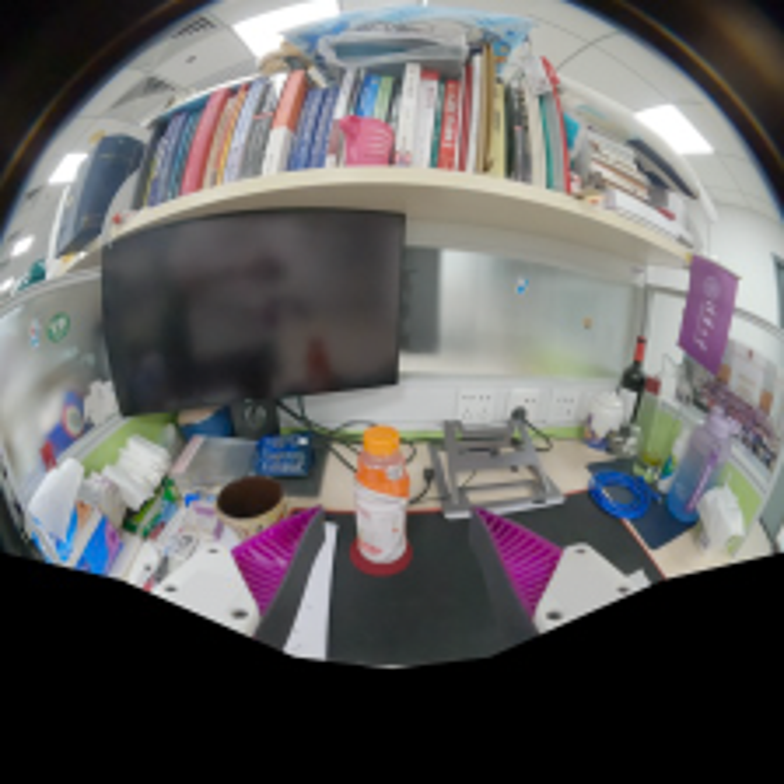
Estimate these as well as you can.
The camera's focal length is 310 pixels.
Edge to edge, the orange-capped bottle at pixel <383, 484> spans 55 millimetres.
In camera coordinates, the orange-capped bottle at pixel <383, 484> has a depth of 317 millimetres.
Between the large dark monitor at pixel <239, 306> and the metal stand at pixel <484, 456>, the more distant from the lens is the metal stand.
